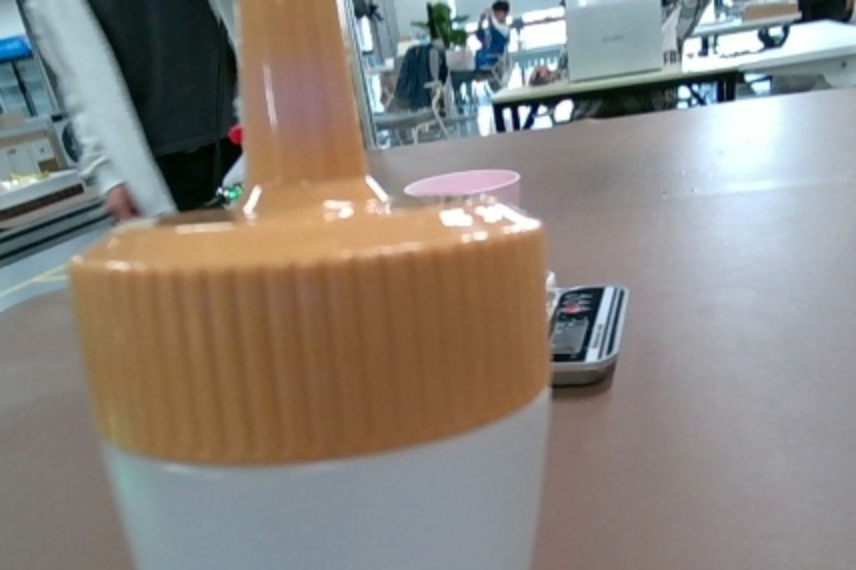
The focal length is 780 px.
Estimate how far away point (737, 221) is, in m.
0.776
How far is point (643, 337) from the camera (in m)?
0.542
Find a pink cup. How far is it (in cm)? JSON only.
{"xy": [433, 189], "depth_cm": 51.0}
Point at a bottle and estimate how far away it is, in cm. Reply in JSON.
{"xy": [319, 355], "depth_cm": 6.5}
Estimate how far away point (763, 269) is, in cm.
63.4
